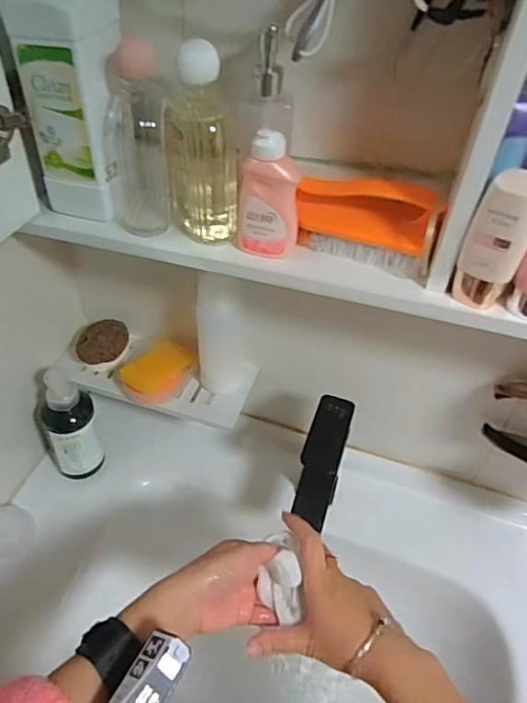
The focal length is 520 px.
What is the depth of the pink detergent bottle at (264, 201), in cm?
46.0
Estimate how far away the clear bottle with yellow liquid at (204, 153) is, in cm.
47.4
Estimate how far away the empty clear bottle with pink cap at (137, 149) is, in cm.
50.2
